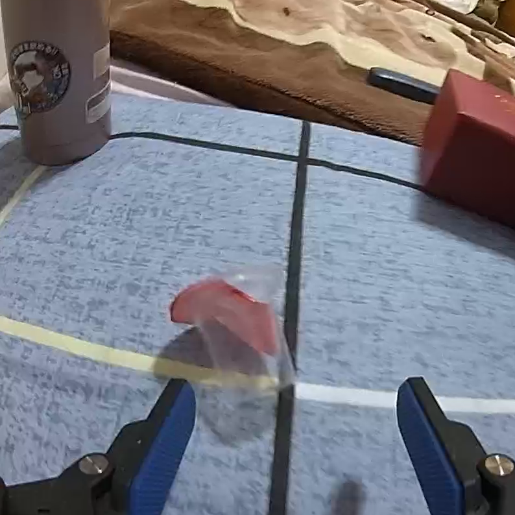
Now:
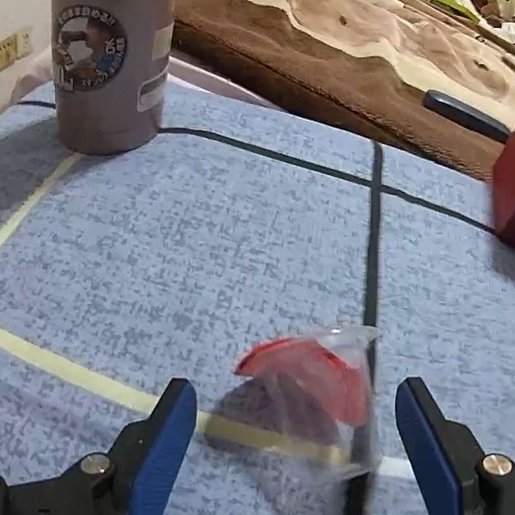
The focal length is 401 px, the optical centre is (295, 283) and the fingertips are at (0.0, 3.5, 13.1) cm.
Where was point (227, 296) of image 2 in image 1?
[170, 264]
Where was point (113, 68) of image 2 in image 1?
[61, 90]
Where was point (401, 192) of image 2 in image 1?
[327, 162]
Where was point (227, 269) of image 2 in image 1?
[169, 244]
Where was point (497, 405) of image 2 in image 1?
[421, 336]
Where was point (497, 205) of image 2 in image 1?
[423, 164]
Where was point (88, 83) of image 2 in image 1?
[43, 105]
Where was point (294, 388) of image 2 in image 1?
[216, 325]
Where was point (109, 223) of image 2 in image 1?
[71, 219]
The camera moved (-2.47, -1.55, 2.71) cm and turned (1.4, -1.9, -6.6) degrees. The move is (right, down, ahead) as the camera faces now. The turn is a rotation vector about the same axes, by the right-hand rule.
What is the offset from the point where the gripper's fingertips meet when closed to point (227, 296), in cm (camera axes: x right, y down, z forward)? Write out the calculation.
In image 1: (170, 264)
Lens distortion: too large to triangulate
Depth by eye ≈ 15.2 cm
Right of the camera = (x − centre x) × depth ÷ focal length = (227 − 295) × 15.2 ÷ 401 = -2.6 cm
Down from the camera = (y − centre y) × depth ÷ focal length = (296 − 283) × 15.2 ÷ 401 = 0.5 cm
Offset = (right, down, depth) − fingertips = (-2.6, 0.5, 15.2) − (0.0, 3.5, 13.1) = (-2.6, -3.0, 2.1) cm
Between the fingers? no
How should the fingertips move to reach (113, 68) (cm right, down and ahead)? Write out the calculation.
In image 1: (61, 90)
Lens distortion: too large to triangulate
Depth by eye ≈ 15.3 cm
Right of the camera ≈ -8.5 cm
Down from the camera ≈ -10.0 cm
Offset = (right, down, depth) − fingertips = (-8.5, -10.0, 15.3) − (0.0, 3.5, 13.1) = (-8.5, -13.5, 2.2) cm
Between the fingers? no
